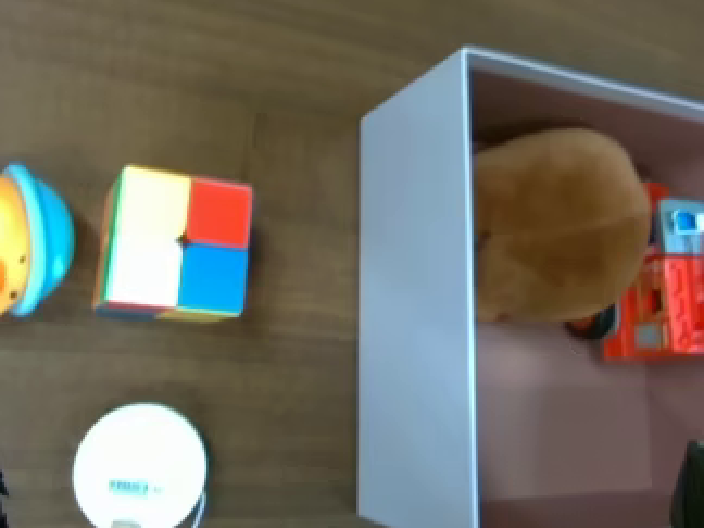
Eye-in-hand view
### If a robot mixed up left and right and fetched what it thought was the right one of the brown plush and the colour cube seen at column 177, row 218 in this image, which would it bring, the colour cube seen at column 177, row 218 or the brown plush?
the colour cube

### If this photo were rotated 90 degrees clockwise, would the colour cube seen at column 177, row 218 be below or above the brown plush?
above

